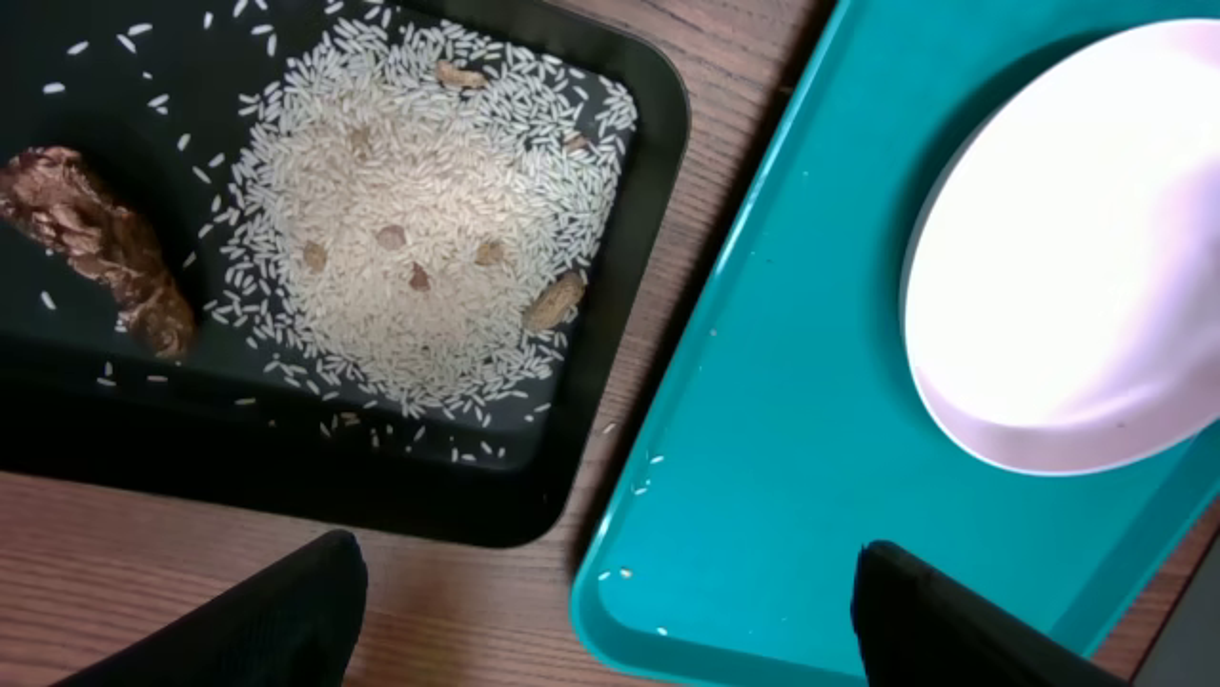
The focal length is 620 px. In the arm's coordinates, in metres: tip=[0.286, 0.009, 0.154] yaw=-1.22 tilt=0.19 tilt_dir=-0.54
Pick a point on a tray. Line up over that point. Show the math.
Tray: pixel (793, 464)
Going straight down, the gripper lands at: (551, 299)
Offset right in the image ≈ 0.111 m
Offset up in the image ≈ -0.084 m
Image right, in the arm's axes = (cos(yaw), sin(yaw)) = (cos(-1.22), sin(-1.22)) = (0.344, -0.939)
Image up, in the arm's axes = (-sin(yaw), cos(yaw)) = (0.939, 0.344)
Move = offset right × image right + offset up × image up = 0.111 × (0.344, -0.939) + (-0.084) × (0.939, 0.344) = (-0.041, -0.133) m
Goal = tip + move = (0.286, 0.009) + (-0.041, -0.133) = (0.245, -0.124) m
Length of the move = √((-0.041)² + (-0.133)²) = 0.139 m
Lined up before the move (within 0.02 m)? 0.139 ≥ 0.02, so no
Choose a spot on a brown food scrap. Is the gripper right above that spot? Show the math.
Brown food scrap: pixel (61, 207)
Going straight down, the gripper lands at: (551, 299)
Offset right in the image ≈ -0.151 m
Offset up in the image ≈ 0.038 m
Image right, in the arm's axes = (cos(yaw), sin(yaw)) = (cos(-1.22), sin(-1.22)) = (0.344, -0.939)
Image up, in the arm's axes = (-sin(yaw), cos(yaw)) = (0.939, 0.344)
Move = offset right × image right + offset up × image up = -0.151 × (0.344, -0.939) + 0.038 × (0.939, 0.344) = (-0.016, 0.155) m
Goal = tip + move = (0.286, 0.009) + (-0.016, 0.155) = (0.270, 0.164) m
Length of the move = √((-0.016)² + 0.155²) = 0.156 m
Lined up (within 0.02 m)? 0.156 ≥ 0.02, so no
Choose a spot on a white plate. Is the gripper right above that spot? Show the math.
White plate: pixel (1060, 298)
Going straight down, the gripper lands at: (551, 299)
Offset right in the image ≈ 0.225 m
Offset up in the image ≈ -0.006 m
Image right, in the arm's axes = (cos(yaw), sin(yaw)) = (cos(-1.22), sin(-1.22)) = (0.344, -0.939)
Image up, in the arm's axes = (-sin(yaw), cos(yaw)) = (0.939, 0.344)
Move = offset right × image right + offset up × image up = 0.225 × (0.344, -0.939) + (-0.006) × (0.939, 0.344) = (0.072, -0.213) m
Goal = tip + move = (0.286, 0.009) + (0.072, -0.213) = (0.358, -0.204) m
Length of the move = √(0.072² + (-0.213)²) = 0.225 m
Lined up (within 0.02 m)? 0.225 ≥ 0.02, so no
